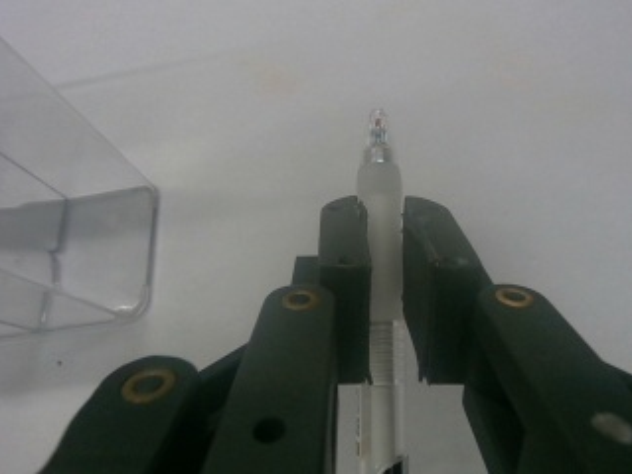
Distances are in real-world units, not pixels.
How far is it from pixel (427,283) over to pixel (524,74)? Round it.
Somewhere around 14 centimeters.
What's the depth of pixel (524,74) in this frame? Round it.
Estimated at 18 centimeters.
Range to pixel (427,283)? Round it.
That's 8 centimeters.
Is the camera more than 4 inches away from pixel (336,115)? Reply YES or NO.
YES
